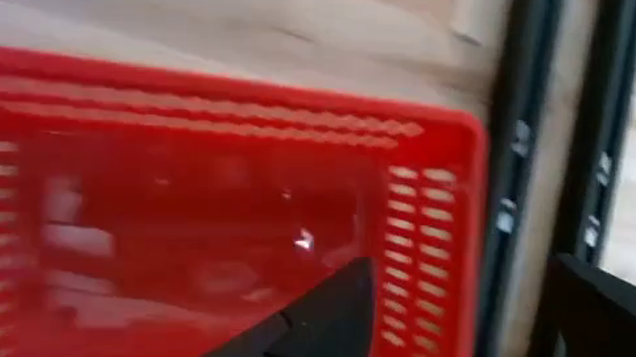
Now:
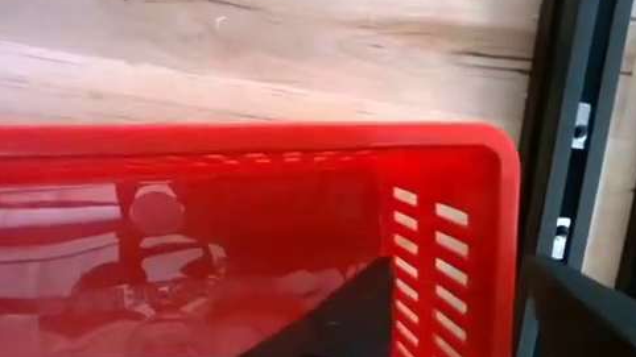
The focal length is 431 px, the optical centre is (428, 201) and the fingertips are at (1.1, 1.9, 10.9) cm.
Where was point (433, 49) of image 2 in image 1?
[427, 80]
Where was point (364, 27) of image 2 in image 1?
[383, 60]
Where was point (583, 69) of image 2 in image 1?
[523, 100]
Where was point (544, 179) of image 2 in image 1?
[498, 178]
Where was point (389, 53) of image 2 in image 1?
[398, 78]
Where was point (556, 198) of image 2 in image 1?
[505, 188]
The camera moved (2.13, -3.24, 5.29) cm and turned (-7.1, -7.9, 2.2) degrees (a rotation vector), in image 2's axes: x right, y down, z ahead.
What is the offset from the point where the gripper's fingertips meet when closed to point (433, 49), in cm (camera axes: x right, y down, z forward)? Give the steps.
In image 1: (427, 80)
Lens distortion: small
With the camera's turn undone = (427, 80) rotated by (7.1, 7.9, -2.2) degrees = (482, 18)
Parallax in x = 482 − 433 = 49 px
Pixels from centre = 482 − 428 = 54 px
Depth = (focal length × move right − pixels from centre × move ahead) ÷ parallax = (431 × 2.13 − 54 × 5.29) ÷ 49 = (918.03 − 285.66) ÷ 49 = 632.37 ÷ 49 = 12.9 cm
Right of the camera = (x − centre x) × depth ÷ focal length = (433 − 428) × 12.9 ÷ 431 = 0.1 cm
Down from the camera = (y − centre y) × depth ÷ focal length = (49 − 201) × 12.9 ÷ 431 = -4.5 cm
From the fingertips = (right, down, depth) − fingertips = (0.1, -4.5, 12.9) − (1.1, 1.9, 10.9) = (-1.0, -6.4, 2.0) cm
Between the fingers? no
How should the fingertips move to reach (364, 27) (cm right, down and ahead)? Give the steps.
In image 1: (383, 60)
Lens distortion: small
With the camera's turn undone = (383, 60) rotated by (7.1, 7.9, -2.2) degrees = (435, 0)
Parallax in x = 435 − 364 = 71 px
Pixels from centre = 435 − 428 = 7 px
Depth = (focal length × move right − pixels from centre × move ahead) ÷ parallax = (431 × 2.13 − 7 × 5.29) ÷ 71 = (918.03 − 37.03) ÷ 71 = 881 ÷ 71 = 12.4 cm
Right of the camera = (x − centre x) × depth ÷ focal length = (364 − 428) × 12.4 ÷ 431 = -1.8 cm
Down from the camera = (y − centre y) × depth ÷ focal length = (27 − 201) × 12.4 ÷ 431 = -5.0 cm
From the fingertips = (right, down, depth) − fingertips = (-1.8, -5.0, 12.4) − (1.1, 1.9, 10.9) = (-2.9, -6.9, 1.5) cm
Between the fingers? no
